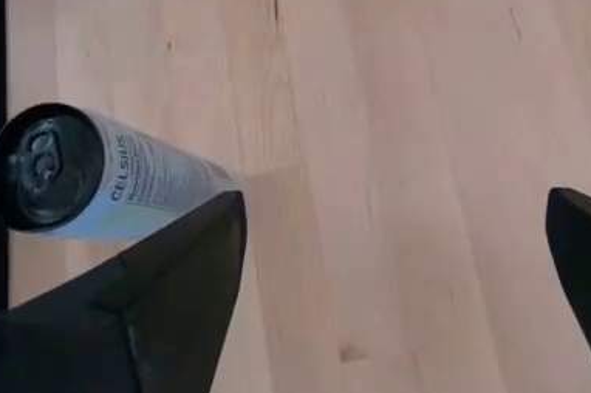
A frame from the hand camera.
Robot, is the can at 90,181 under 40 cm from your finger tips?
yes
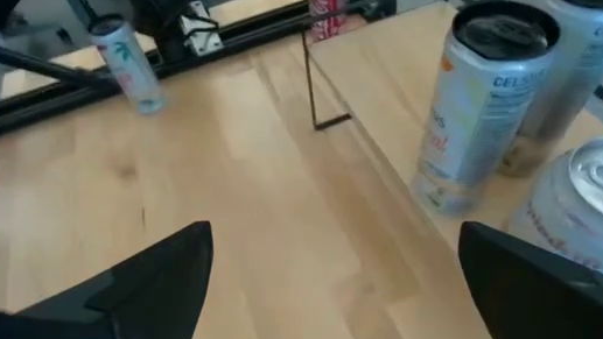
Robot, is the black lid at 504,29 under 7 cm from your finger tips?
no
